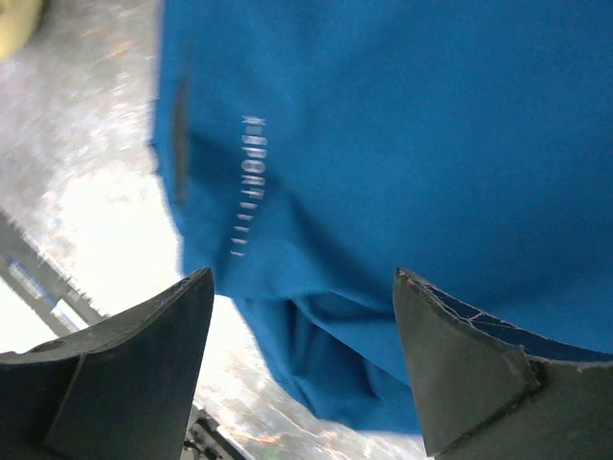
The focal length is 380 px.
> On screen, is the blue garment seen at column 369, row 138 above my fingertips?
yes
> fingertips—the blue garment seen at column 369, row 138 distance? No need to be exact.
around 98 millimetres
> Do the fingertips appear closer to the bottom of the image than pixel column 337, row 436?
no
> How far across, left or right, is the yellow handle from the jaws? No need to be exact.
265 millimetres to the left
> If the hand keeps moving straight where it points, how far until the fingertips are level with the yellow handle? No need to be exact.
around 284 millimetres
